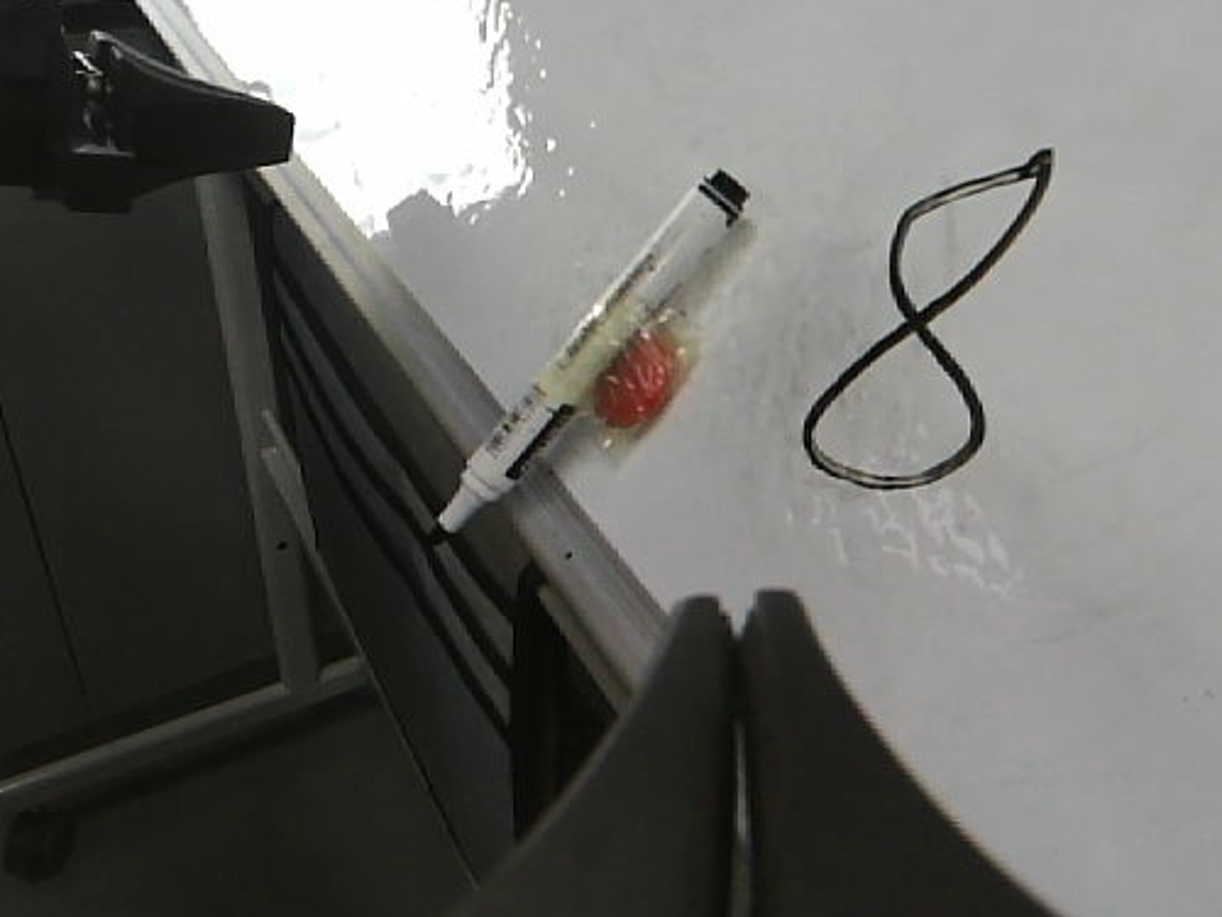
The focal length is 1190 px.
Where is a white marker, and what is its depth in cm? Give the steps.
Pixel: (707, 211)
Opposite edges: (441, 531), (735, 178)
Size in the image = sqrt((735 - 441)^2 + (531 - 178)^2) = 459 px
Real size ≈ 13.3 cm
Depth = focal length * real size / size in the image = 1190 * 13.3 / 459 = 34.5 cm
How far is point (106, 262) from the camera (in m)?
0.964
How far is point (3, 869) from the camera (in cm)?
127.9
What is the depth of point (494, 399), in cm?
40.4
